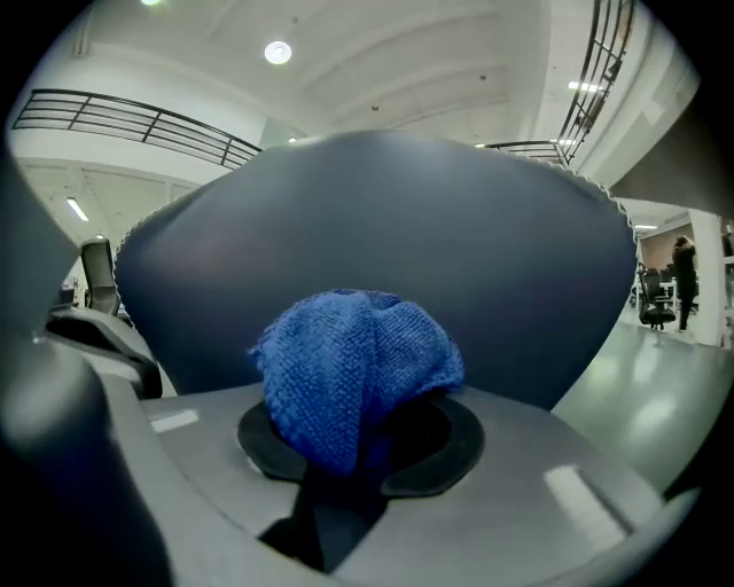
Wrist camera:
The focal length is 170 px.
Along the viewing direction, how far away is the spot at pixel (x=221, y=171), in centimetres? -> 213.8 centimetres
